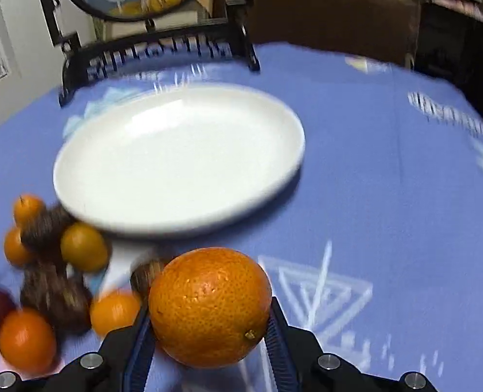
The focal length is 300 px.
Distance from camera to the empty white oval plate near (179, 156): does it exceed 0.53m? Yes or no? no
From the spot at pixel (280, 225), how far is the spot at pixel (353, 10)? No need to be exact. 1.11m
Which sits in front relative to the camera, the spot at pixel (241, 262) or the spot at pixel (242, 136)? the spot at pixel (241, 262)
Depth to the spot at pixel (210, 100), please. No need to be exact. 0.38m
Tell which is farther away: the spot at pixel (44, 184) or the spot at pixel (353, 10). the spot at pixel (353, 10)
